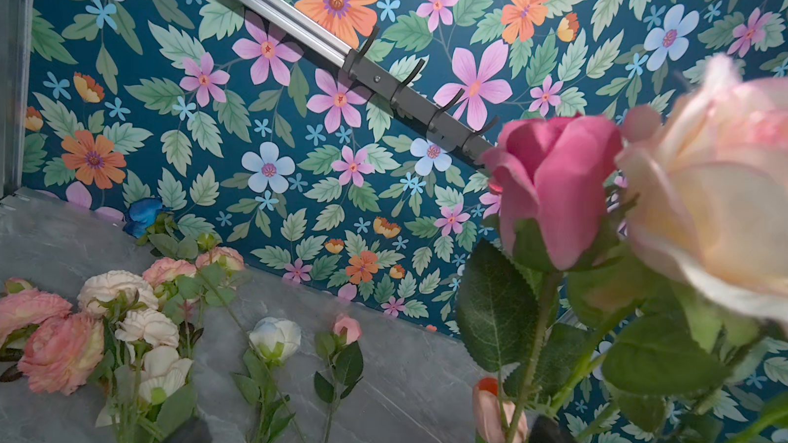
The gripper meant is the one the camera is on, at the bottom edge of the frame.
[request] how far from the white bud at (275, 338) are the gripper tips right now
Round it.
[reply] About 41 centimeters.
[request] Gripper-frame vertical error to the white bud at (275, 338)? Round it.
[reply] 24 centimeters down.
